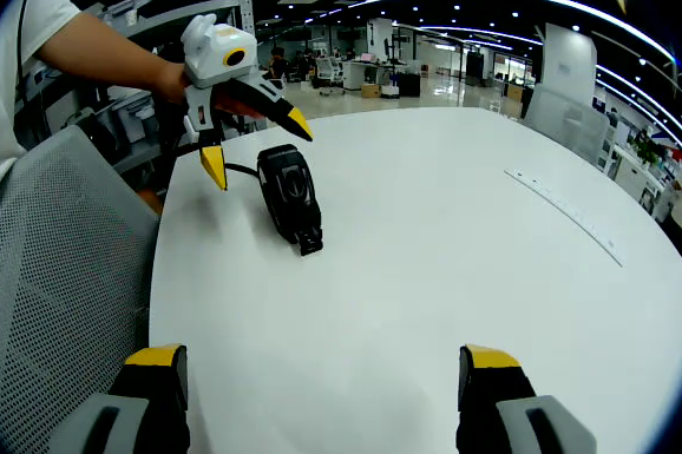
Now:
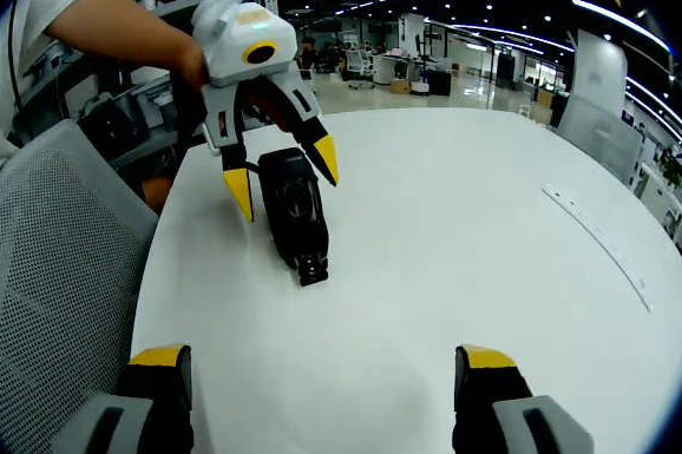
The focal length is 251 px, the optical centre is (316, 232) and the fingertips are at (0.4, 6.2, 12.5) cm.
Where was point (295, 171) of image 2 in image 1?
[291, 161]
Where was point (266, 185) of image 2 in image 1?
[267, 176]
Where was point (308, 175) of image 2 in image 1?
[302, 164]
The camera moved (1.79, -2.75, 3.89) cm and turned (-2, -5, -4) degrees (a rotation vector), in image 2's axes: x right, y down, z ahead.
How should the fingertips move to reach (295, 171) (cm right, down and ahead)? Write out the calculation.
Match in image 1: (291, 161)
Lens distortion: small
Corrected for the turn = (291, 161) rotated by (2, 5, 4) degrees = (318, 151)
Shift in x = 318 - 295 = 23 px
Pixels from centre = 318 - 316 = 2 px
Depth = (focal length · move right - pixels from centre · move ahead) / shift = (251 · 1.79 - 2 · 3.89) / 23 = (449.29 - 7.78) / 23 = 441.51 / 23 = 19.2 cm
Right of the camera = (x - centre x) · depth / focal length = (295 - 316) · 19.2 / 251 = -1.6 cm
Down from the camera = (y - centre y) · depth / focal length = (171 - 232) · 19.2 / 251 = -4.7 cm
Offset = (right, down, depth) - fingertips = (-1.6, -4.7, 19.2) - (0.4, 6.2, 12.5) = (-2.0, -10.9, 6.7) cm
Between the fingers? no
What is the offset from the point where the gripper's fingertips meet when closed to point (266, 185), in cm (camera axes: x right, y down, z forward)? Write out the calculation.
Match in image 1: (267, 176)
Lens distortion: small
Corrected for the turn = (267, 176) rotated by (2, 5, 4) degrees = (293, 165)
Shift in x = 293 - 266 = 27 px
Pixels from centre = 293 - 316 = -23 px
Depth = (focal length · move right - pixels from centre · move ahead) / shift = (251 · 1.79 - (-23) · 3.89) / 27 = (449.29 - (-89.47)) / 27 = 538.76 / 27 = 20.0 cm
Right of the camera ≈ -4.1 cm
Down from the camera ≈ -3.8 cm
Offset = (right, down, depth) - fingertips = (-4.1, -3.8, 20.0) - (0.4, 6.2, 12.5) = (-4.5, -10.0, 7.5) cm
Between the fingers? no
